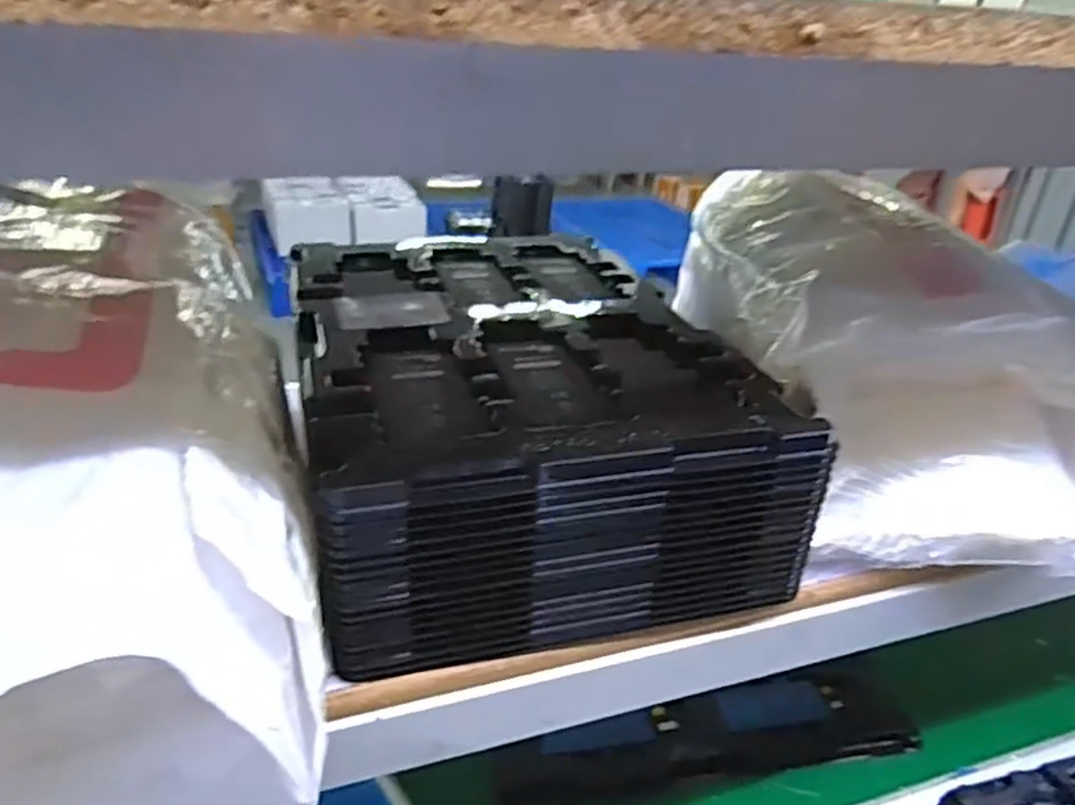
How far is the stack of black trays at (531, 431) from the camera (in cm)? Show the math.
Edges: (305, 458), (835, 458)
True span: about 31.7 cm
Apparent span = 835 - 305 = 530 px
Focal length: about 790 px
Distance = focal length * true span / apparent span = 790 * 31.7 / 530 = 47.3 cm
